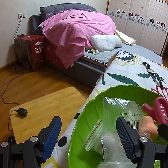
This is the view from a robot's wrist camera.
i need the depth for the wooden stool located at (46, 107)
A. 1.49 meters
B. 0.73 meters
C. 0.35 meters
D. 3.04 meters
B
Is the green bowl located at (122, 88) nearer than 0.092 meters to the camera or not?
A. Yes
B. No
B
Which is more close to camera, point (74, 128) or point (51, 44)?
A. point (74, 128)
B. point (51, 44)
A
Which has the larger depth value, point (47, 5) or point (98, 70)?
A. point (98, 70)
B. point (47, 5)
B
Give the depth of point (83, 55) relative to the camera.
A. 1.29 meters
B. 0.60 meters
A
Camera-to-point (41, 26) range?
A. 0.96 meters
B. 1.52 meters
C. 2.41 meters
B
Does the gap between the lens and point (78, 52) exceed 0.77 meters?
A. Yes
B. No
A
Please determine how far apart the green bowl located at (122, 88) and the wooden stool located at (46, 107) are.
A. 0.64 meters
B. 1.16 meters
A
